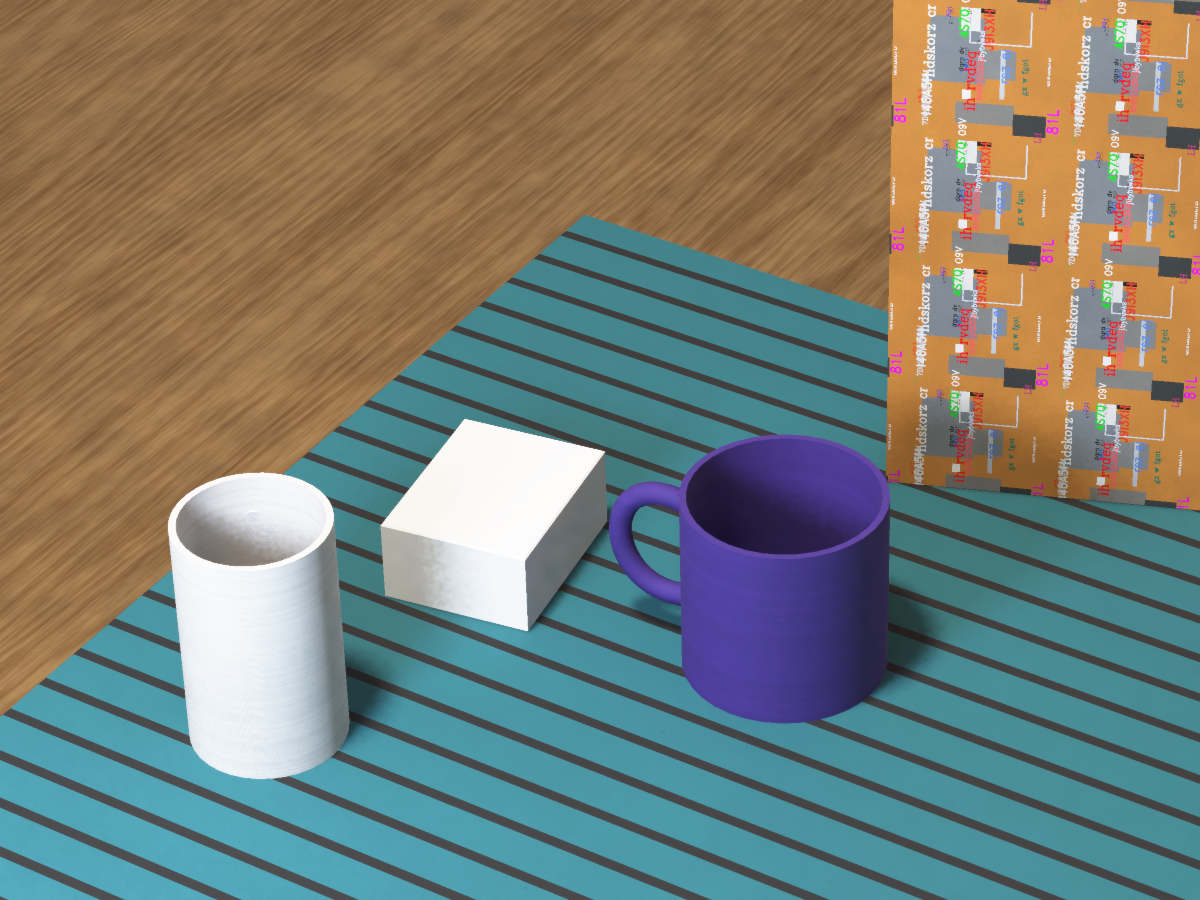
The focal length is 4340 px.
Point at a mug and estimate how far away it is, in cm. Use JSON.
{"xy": [260, 624], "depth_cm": 175.6}
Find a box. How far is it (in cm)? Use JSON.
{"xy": [494, 524], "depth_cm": 187.6}
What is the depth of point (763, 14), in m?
4.087
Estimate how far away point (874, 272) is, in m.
3.722
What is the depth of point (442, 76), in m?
4.009
